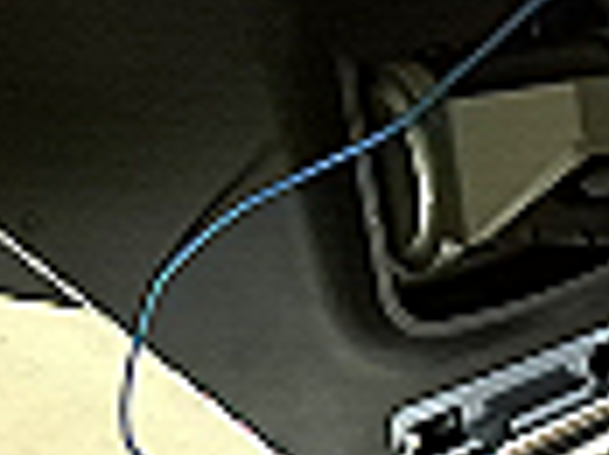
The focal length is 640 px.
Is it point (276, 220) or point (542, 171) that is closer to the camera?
point (542, 171)

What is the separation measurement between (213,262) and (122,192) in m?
0.063

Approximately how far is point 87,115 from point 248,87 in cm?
9.0

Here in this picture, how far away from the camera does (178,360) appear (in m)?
0.386

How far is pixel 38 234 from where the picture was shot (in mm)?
375

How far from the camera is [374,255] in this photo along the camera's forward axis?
1.263 feet

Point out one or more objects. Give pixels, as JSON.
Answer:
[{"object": "blue cable", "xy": [269, 199]}]

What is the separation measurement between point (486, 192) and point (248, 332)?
0.171 m

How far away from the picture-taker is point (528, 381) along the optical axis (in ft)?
1.491

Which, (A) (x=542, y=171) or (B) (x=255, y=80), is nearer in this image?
(A) (x=542, y=171)

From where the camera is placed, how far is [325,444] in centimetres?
41.0

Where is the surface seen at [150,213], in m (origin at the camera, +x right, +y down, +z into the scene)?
(-0.086, -0.008, 0.384)

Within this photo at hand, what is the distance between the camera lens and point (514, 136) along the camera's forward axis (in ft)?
0.939

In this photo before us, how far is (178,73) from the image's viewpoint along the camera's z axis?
15.34 inches

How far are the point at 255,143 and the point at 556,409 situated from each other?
0.287 meters

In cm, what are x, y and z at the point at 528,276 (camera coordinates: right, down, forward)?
(16.4, 3.6, 44.6)

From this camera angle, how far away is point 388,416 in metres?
0.421
